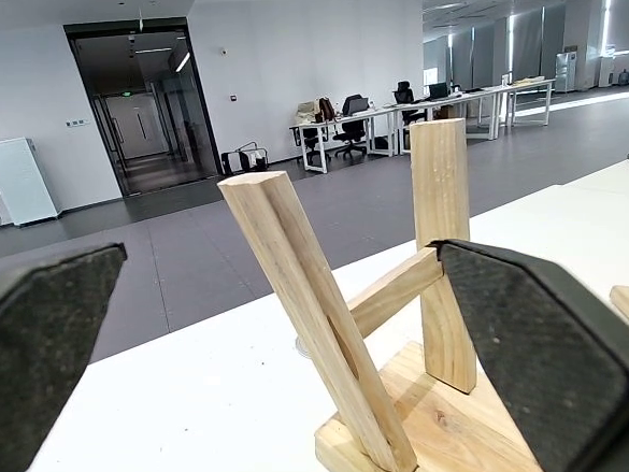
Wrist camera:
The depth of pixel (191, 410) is 328 mm.
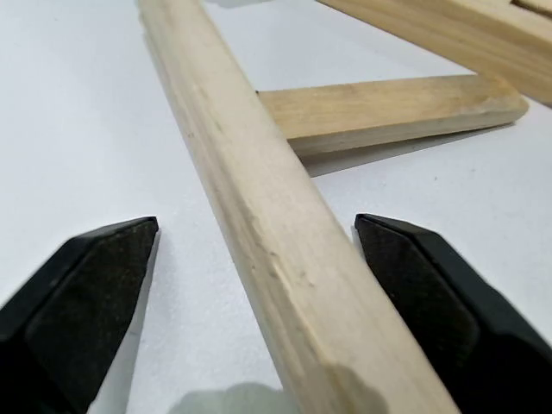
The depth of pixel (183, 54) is 103 mm.
